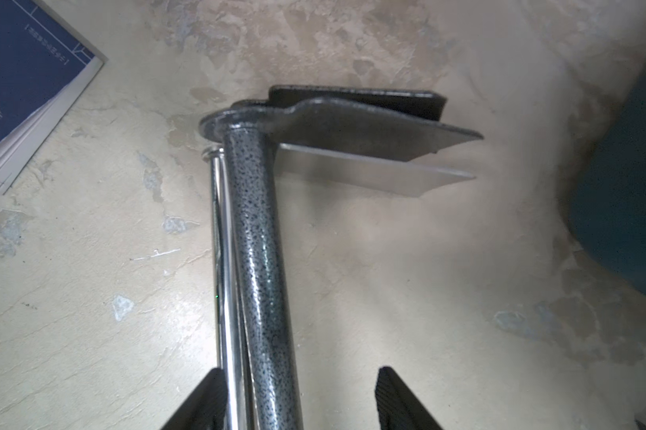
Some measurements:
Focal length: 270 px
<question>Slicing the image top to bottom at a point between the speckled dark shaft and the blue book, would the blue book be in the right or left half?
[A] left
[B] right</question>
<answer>A</answer>
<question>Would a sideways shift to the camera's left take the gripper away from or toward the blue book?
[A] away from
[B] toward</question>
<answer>B</answer>
